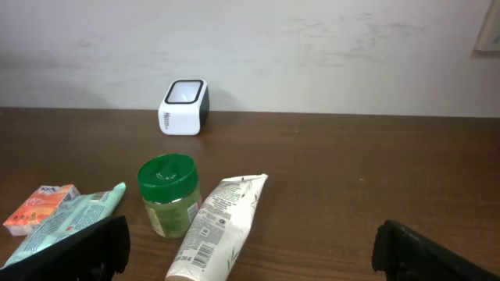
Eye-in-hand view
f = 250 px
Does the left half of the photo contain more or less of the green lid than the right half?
more
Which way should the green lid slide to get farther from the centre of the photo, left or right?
left
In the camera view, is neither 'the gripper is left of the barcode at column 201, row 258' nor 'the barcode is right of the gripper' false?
no
